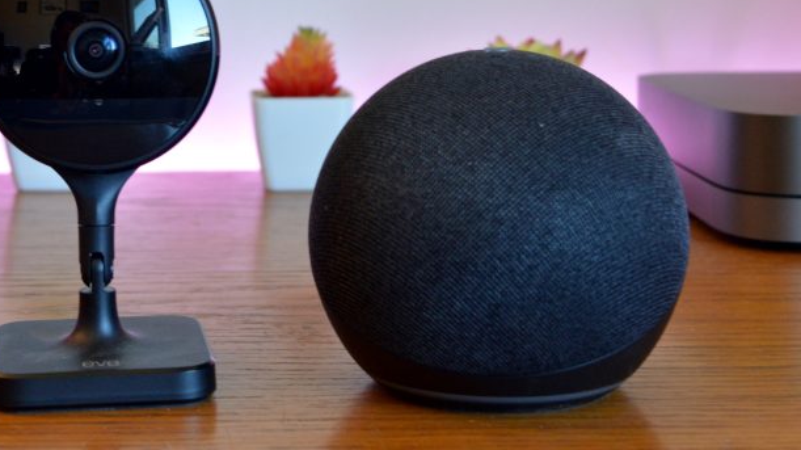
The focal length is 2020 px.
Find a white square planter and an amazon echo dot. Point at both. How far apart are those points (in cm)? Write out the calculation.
White square planter: at (296, 137), depth ~ 96.8 cm
Amazon echo dot: at (498, 234), depth ~ 53.9 cm
Difference in the image plane ~ 6.3 cm
Depth difference = 96.8 - 53.9 = 42.9 cm
Distance = sqrt(difference in the image plane**2 + depth difference**2) = sqrt(6.3**2 + 42.9**2) = 43.4 cm
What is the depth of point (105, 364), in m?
0.573
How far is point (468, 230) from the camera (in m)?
0.541
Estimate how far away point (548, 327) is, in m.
0.545
